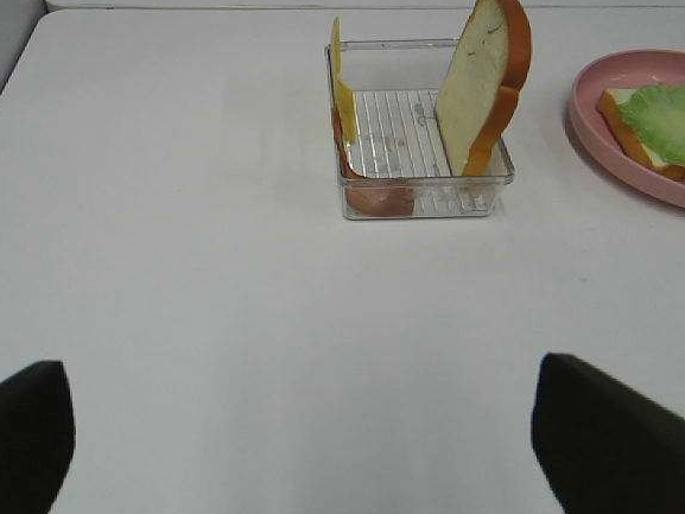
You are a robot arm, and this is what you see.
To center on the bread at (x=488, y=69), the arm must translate right.
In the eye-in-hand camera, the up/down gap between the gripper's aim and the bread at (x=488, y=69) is 38 mm up.
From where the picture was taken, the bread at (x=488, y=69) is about 447 mm away.
